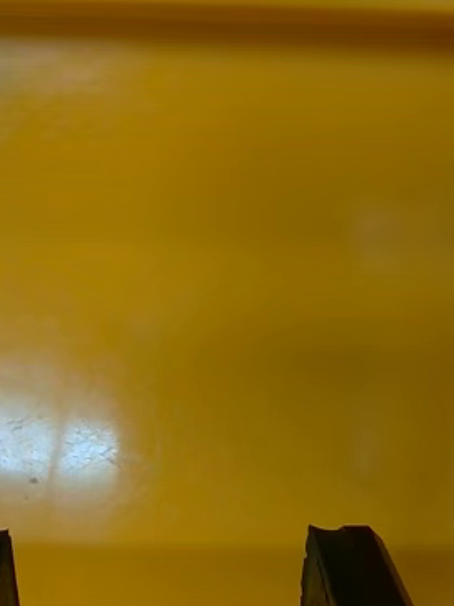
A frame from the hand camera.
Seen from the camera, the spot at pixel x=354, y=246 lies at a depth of 248 mm.
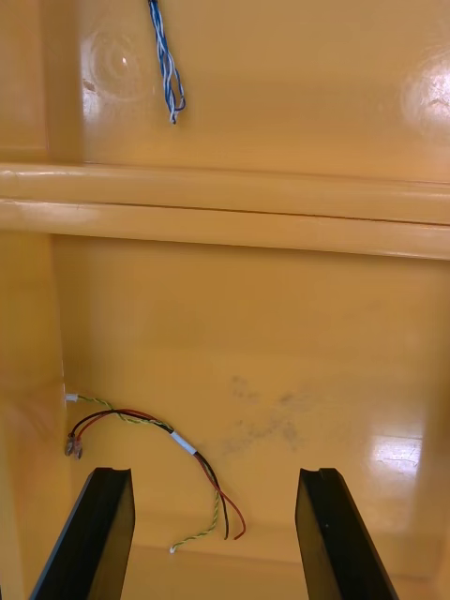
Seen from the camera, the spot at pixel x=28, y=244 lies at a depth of 218 mm.
